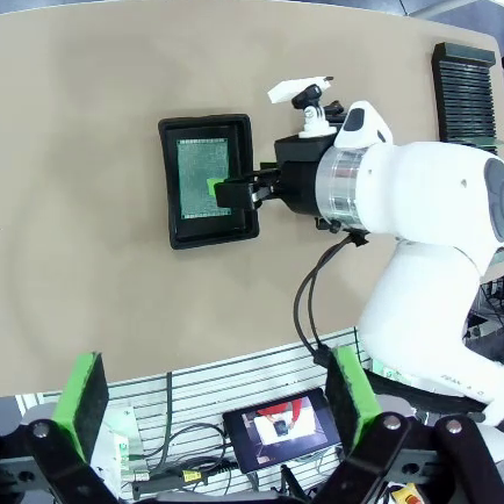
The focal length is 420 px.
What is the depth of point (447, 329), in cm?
31.6
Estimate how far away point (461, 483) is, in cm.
7.3
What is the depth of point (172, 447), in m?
0.849
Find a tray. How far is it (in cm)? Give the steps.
Pixel: (173, 195)
Edge pixels: (203, 116), (216, 243)
Size in the image = √((216 − 203)² + (243 − 116)²) = 128 px
Real size ≈ 18.9 cm
Distance = focal length × real size / size in the image = 420 × 18.9 / 128 = 62.0 cm
